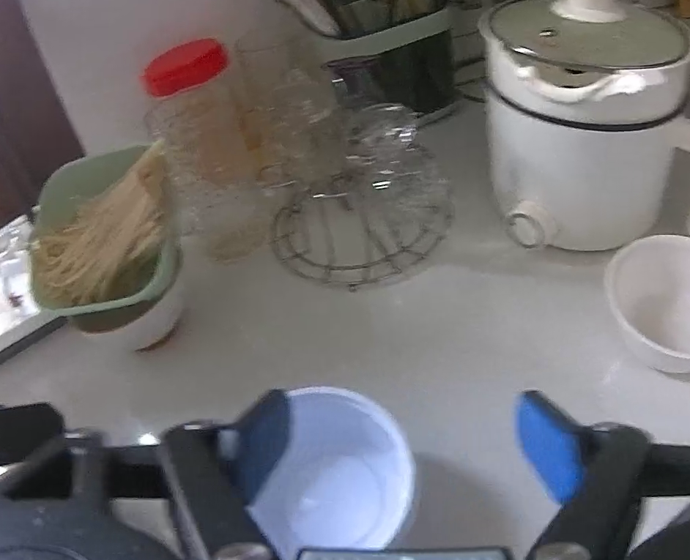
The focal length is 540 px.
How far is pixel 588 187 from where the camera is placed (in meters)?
0.385

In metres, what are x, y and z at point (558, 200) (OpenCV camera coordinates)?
(0.171, -0.064, 0.407)

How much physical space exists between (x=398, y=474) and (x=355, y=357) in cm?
13.0

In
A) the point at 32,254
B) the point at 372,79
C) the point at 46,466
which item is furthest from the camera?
the point at 372,79

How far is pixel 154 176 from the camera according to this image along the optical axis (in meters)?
0.379

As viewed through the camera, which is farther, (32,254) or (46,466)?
(32,254)

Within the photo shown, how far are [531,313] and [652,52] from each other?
0.224 metres

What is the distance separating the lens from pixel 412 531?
31.3 cm

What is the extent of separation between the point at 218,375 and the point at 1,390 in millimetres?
256

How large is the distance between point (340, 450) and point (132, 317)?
185mm

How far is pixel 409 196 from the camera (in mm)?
419

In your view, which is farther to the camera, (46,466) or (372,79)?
(372,79)

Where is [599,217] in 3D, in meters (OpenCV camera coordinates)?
(0.207, -0.051, 0.404)

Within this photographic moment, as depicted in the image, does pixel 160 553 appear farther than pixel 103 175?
No

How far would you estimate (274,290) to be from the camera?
19.12 inches

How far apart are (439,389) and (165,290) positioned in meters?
0.221

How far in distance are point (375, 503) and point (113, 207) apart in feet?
0.907

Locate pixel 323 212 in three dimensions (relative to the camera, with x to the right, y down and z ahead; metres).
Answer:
(-0.022, -0.068, 0.544)

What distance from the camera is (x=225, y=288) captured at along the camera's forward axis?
50.1 cm

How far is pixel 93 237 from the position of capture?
0.386 m

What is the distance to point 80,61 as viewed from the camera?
0.497m

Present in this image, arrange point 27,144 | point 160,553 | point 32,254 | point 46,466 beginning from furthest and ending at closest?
point 27,144, point 32,254, point 46,466, point 160,553

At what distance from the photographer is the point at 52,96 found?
467 millimetres
